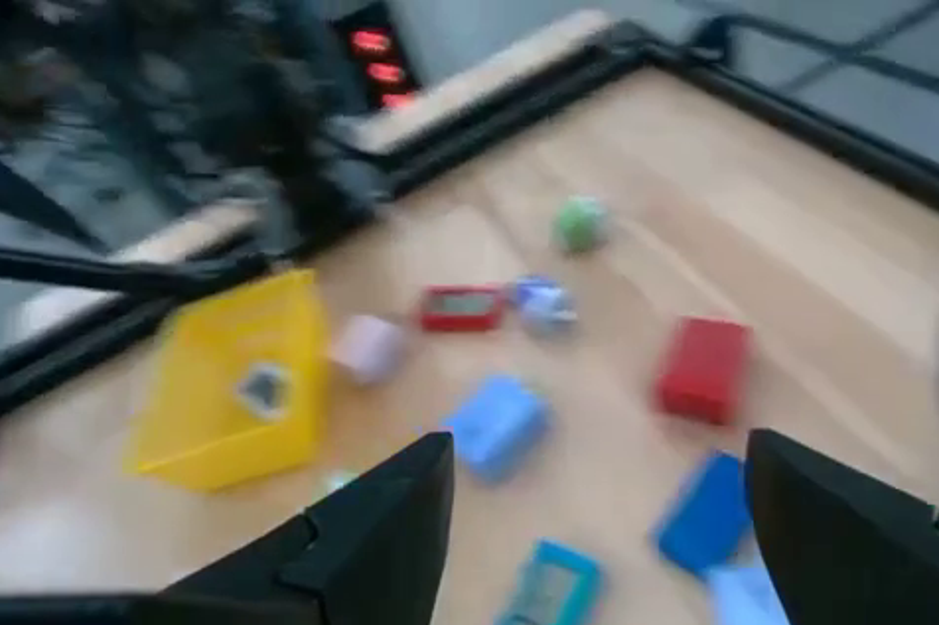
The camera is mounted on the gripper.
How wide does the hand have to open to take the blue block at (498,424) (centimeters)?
About 5.8 cm.
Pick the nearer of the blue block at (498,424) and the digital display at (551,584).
The digital display is closer.
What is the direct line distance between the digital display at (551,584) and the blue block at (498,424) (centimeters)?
Approximately 9.7 cm.
